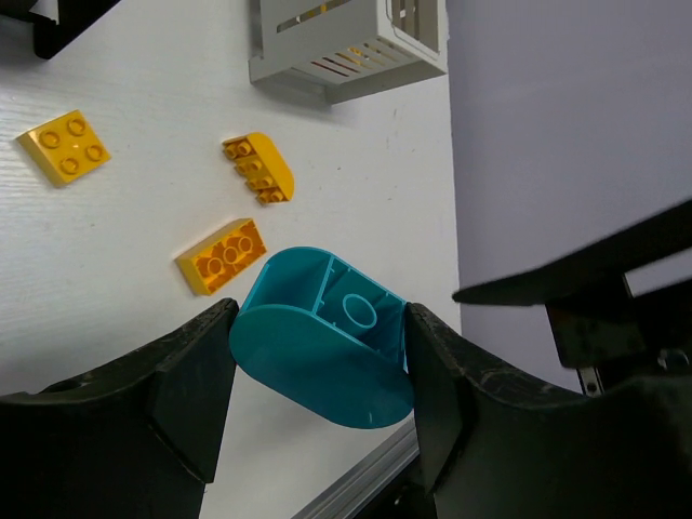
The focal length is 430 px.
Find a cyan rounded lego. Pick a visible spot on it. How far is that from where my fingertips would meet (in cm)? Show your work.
Where the fingertips would meet: at (322, 311), depth: about 14.9 cm
Cyan rounded lego: at (325, 338), depth: about 12.2 cm
Forward = object depth - fingertip depth = 12.2 - 14.9 = -2.7 cm
Right of the fingertips: about 0.2 cm
Down from the fingertips: about 0.5 cm
Distance = sqrt(forward^2 + right^2 + down^2) = sqrt((-2.7)^2 + 0.2^2 + 0.5^2) = 2.8 cm
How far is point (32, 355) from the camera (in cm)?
24.2
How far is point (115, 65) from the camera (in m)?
0.273
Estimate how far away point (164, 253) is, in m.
0.303
